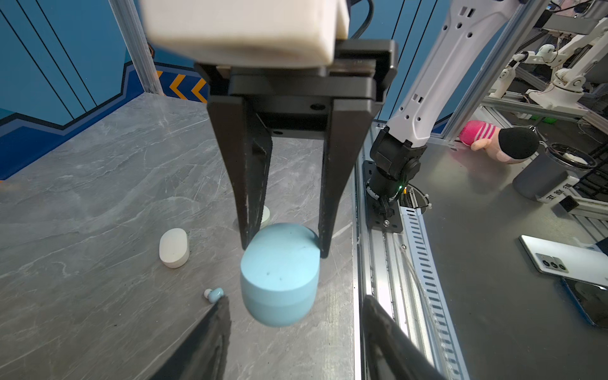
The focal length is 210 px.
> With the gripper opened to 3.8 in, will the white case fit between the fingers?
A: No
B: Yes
B
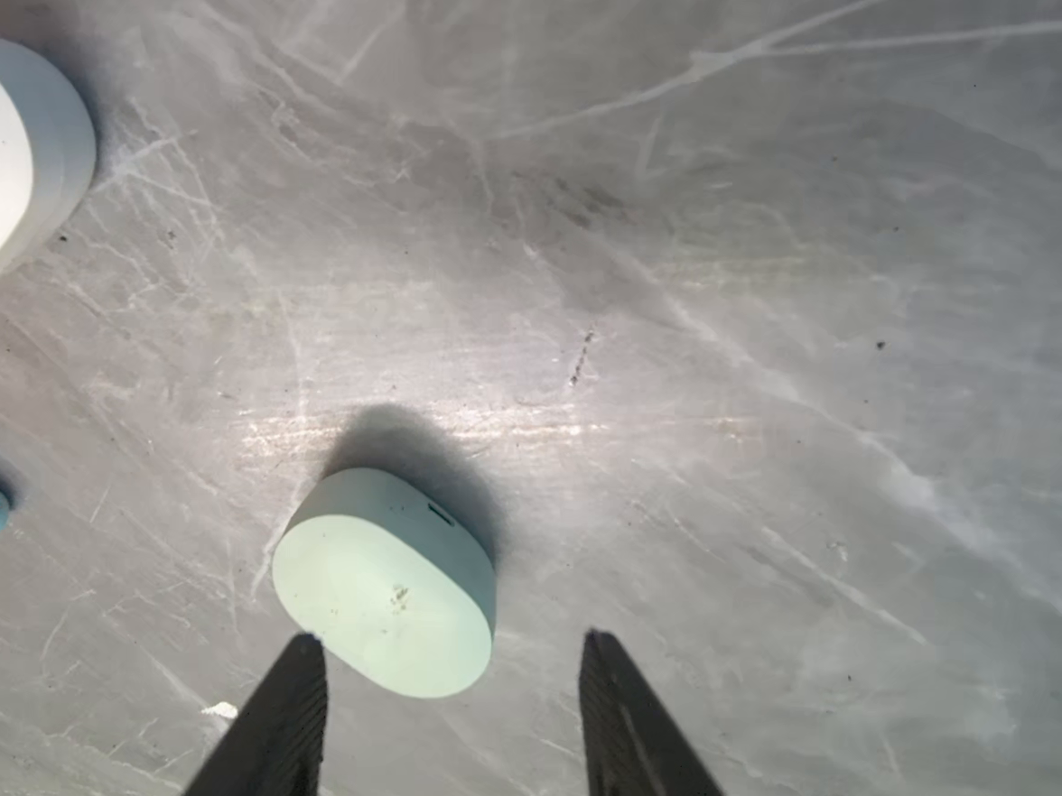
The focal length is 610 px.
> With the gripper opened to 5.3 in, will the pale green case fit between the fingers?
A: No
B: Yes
B
